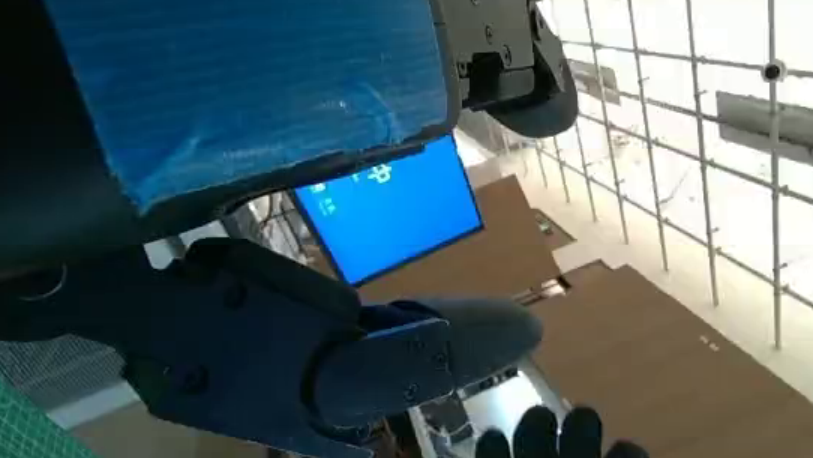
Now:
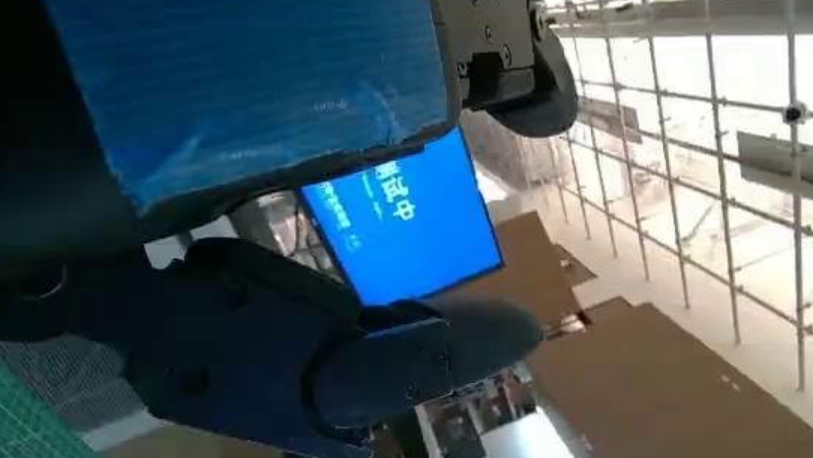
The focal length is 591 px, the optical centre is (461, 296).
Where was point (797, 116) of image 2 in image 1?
[776, 74]
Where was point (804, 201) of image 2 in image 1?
[782, 161]
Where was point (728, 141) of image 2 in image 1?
[706, 101]
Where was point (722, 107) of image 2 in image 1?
[701, 65]
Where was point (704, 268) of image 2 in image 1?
[682, 229]
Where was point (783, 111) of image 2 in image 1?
[762, 69]
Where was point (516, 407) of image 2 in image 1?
[498, 372]
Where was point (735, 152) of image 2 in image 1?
[714, 112]
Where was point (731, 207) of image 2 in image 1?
[709, 169]
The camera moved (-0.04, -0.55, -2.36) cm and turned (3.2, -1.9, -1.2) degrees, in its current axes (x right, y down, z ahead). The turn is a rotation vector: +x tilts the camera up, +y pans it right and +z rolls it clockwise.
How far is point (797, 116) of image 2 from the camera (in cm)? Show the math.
Same point in image 1: (776, 74)
Lens distortion: small
Without the rotation = (776, 74) rotated by (-3.2, 1.9, 1.2) degrees = (800, 114)
Parallax in x = 800 - 797 = 3 px, too small to triangulate
Depth: about 303.7 cm
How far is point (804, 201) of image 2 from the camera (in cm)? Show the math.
Same point in image 1: (782, 161)
Lens distortion: small
Without the rotation = (782, 161) rotated by (-3.2, 1.9, 1.2) degrees = (807, 200)
Parallax in x = 807 - 804 = 3 px, too small to triangulate
Depth: about 325.1 cm
